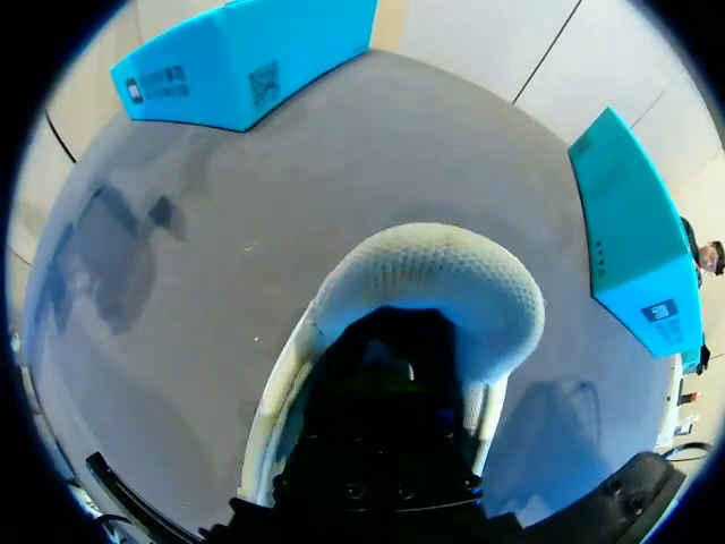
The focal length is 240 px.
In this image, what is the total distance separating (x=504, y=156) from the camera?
8.90 inches

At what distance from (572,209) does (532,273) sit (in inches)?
6.14

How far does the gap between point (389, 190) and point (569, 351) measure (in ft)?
0.725

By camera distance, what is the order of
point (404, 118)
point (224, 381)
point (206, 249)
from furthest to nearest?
point (404, 118) > point (206, 249) > point (224, 381)

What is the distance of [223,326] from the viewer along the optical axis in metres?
0.129

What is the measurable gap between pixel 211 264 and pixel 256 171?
8.6 centimetres

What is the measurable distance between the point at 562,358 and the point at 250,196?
30.0 centimetres

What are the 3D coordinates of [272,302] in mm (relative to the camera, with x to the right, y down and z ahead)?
(-66, 15, 139)

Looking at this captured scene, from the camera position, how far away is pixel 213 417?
109 mm

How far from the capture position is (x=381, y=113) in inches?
8.32

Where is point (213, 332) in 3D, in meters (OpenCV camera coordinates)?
(-0.107, 0.035, 0.126)

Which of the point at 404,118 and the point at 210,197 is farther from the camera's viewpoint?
the point at 404,118

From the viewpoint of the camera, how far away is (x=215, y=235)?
5.70 inches

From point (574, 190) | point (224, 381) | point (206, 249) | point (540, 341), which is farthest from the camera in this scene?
point (574, 190)

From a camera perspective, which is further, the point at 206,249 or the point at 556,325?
the point at 556,325

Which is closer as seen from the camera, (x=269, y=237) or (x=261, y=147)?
(x=269, y=237)

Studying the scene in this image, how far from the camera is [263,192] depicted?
0.161 metres

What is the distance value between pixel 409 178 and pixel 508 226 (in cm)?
9.8

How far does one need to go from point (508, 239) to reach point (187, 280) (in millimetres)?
259

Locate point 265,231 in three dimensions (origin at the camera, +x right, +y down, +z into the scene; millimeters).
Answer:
(-79, -33, 152)

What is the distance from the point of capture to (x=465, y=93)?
26.9 cm

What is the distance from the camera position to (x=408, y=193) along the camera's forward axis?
7.12 inches

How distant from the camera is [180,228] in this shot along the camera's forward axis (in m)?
0.141
